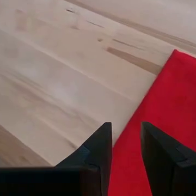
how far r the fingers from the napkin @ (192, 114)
0.128 metres

